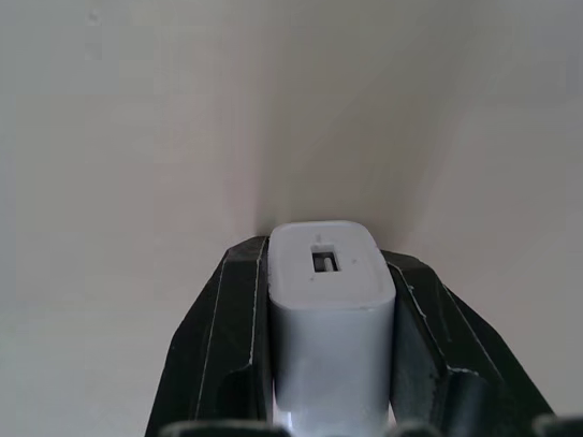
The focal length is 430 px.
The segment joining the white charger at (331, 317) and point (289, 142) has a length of 4.7 centimetres.
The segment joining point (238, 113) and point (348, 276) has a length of 4.7 centimetres.
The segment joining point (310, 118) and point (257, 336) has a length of 5.6 centimetres.
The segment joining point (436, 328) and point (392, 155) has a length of 5.0 centimetres.
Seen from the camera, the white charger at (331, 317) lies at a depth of 7.2 centimetres.
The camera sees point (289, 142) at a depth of 10.2 centimetres.
